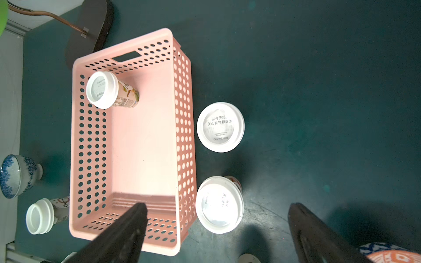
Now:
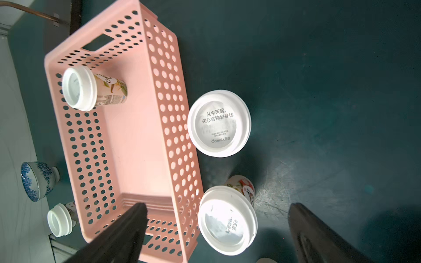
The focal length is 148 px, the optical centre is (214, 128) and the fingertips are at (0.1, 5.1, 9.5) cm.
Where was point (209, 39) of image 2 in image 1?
[215, 67]
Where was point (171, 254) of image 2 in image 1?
[164, 241]
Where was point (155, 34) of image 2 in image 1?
[178, 57]
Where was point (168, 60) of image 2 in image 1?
[183, 77]
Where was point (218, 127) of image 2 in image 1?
[219, 129]
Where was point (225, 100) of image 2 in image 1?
[228, 109]
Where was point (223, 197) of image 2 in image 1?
[219, 183]
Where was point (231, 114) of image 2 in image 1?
[230, 121]
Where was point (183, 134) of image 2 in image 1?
[187, 135]
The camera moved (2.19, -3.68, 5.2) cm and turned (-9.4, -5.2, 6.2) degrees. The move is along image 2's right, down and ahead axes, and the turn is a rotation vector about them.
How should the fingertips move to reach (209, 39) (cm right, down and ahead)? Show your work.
Same point in image 1: (215, 67)
Lens distortion: small
Without the rotation = (215, 67) rotated by (9.4, 5.2, -6.2) degrees = (221, 36)
Parallax in x = 221 − 209 = 12 px
Pixels from centre = 221 − 214 = 7 px
Depth = (focal length × move right − pixels from centre × move ahead) / parallax = (148 × 2.19 − 7 × 5.2) / 12 = (324.12 − 36.4) / 12 = 287.72 / 12 = 24.0 cm
Right of the camera ≈ -0.9 cm
Down from the camera ≈ -13.6 cm
Offset = (right, down, depth) − fingertips = (-0.9, -13.6, 24.0) − (0.1, 5.1, 9.5) = (-1.0, -18.7, 14.5) cm
Would the fingertips close on that exact spot? no
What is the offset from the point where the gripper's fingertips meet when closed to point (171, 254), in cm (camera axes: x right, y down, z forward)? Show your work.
Same point in image 1: (164, 241)
Lens distortion: small
Without the rotation = (164, 241) rotated by (9.4, 5.2, -6.2) degrees = (192, 208)
Parallax in y = 208 − 254 = -46 px
Pixels from centre = 208 − 128 = 80 px
Depth = (focal length × move down − pixels from centre × move ahead) / parallax = (148 × (-3.68) − 80 × 5.2) / (-46) = (-544.64 − 416) / (-46) = -960.64 / (-46) = 20.9 cm
Right of the camera ≈ -6.2 cm
Down from the camera ≈ 16.6 cm
Offset = (right, down, depth) − fingertips = (-6.2, 16.6, 20.9) − (0.1, 5.1, 9.5) = (-6.3, 11.5, 11.4) cm
Would the fingertips close on that exact spot? no
